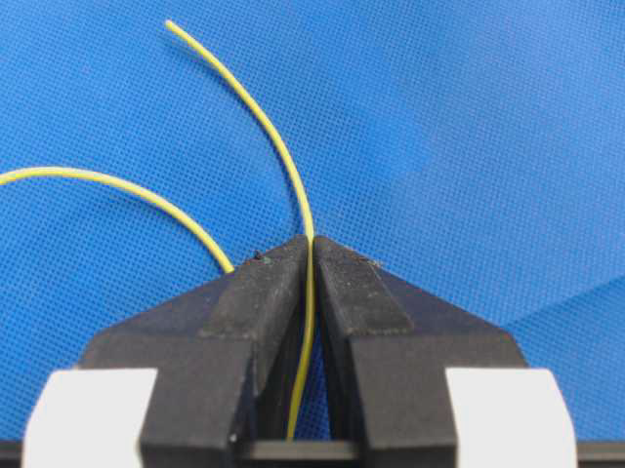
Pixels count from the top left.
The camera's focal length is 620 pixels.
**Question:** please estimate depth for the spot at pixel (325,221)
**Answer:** Around 15.4 cm.

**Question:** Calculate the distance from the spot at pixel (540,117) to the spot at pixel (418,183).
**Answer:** Around 3.8 cm.

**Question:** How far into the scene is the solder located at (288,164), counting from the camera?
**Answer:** Around 14.8 cm.

